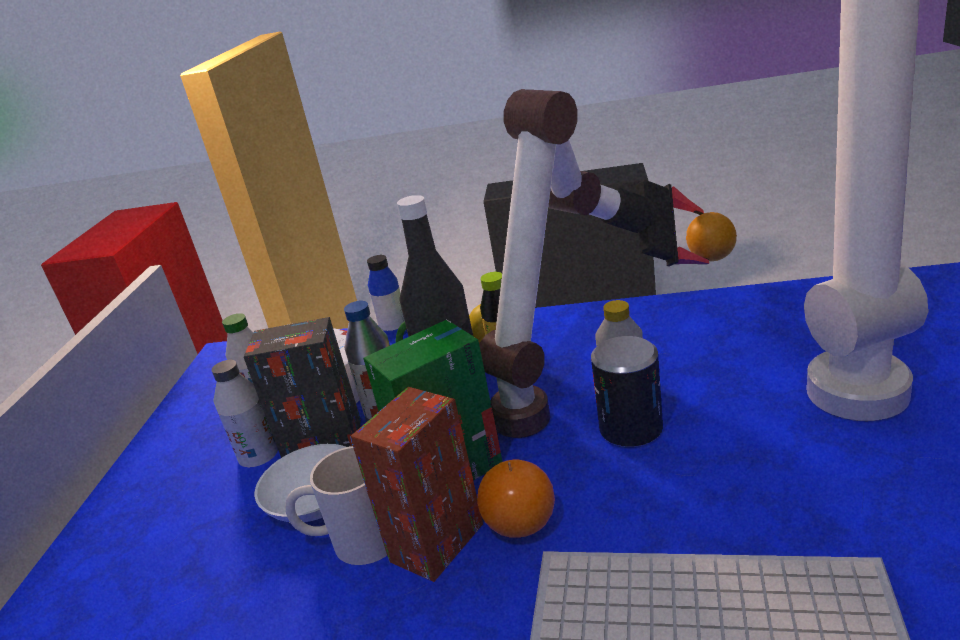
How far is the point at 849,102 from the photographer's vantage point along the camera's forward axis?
71.8 centimetres

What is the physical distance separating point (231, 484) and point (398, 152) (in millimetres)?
4263

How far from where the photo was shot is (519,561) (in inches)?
29.48

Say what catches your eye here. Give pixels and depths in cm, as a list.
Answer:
- can [627, 391]: 82.7 cm

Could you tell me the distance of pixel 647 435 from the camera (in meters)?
0.859

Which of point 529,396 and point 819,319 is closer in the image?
point 819,319

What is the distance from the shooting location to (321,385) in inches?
35.70

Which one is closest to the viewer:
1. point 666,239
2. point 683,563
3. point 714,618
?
point 714,618

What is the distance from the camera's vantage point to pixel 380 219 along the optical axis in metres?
3.912

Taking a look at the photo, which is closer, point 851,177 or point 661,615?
point 661,615

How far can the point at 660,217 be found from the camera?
1067 mm

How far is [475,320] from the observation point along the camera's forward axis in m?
1.085

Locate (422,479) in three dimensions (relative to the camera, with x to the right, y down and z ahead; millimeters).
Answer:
(-53, 148, 702)

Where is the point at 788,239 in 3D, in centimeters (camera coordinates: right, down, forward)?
(119.1, -31.1, 292.5)

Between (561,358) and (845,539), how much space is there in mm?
447

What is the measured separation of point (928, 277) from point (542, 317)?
0.554m

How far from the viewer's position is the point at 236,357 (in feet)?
3.247

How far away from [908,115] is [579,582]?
53.3cm
